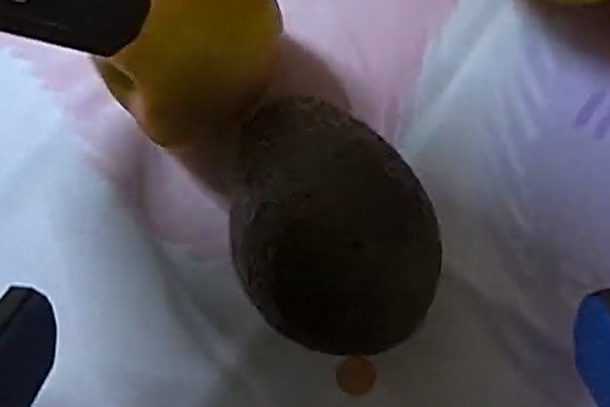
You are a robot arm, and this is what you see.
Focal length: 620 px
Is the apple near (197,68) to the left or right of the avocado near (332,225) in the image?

left

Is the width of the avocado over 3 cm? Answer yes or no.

yes

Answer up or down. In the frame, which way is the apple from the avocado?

up

